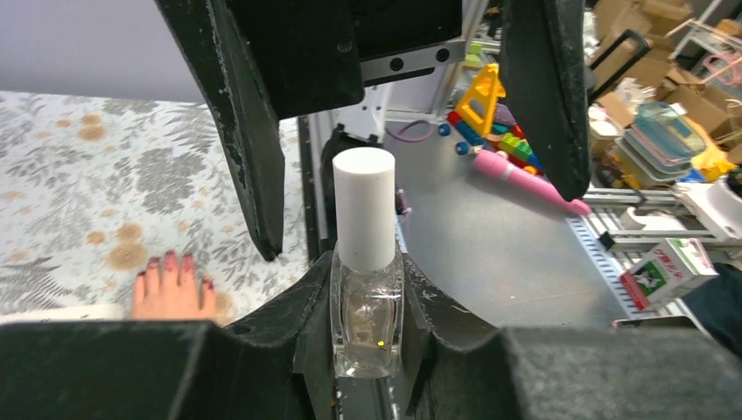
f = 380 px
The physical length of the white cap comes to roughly three centimetres.
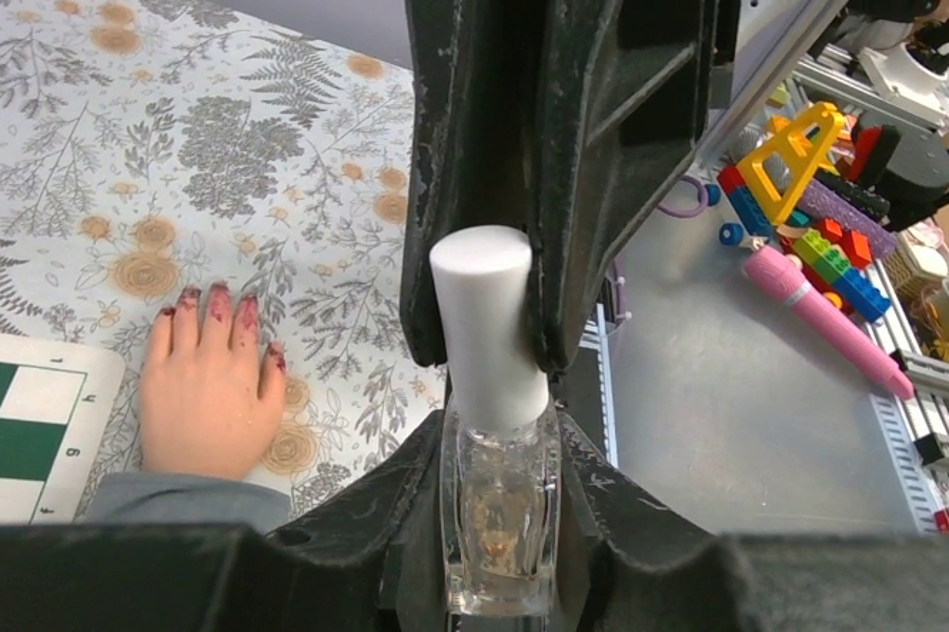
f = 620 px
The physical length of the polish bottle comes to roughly seven centimetres.
